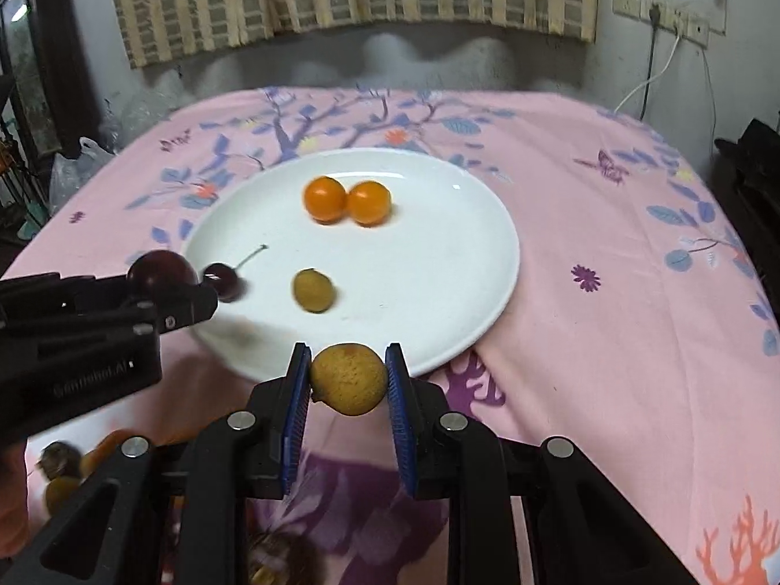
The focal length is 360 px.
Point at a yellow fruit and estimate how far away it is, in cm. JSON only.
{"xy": [347, 372], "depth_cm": 10.4}
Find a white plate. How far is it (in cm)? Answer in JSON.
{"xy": [425, 281], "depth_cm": 25.1}
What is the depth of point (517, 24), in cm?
56.9
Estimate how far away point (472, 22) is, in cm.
69.9
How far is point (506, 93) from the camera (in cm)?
47.9
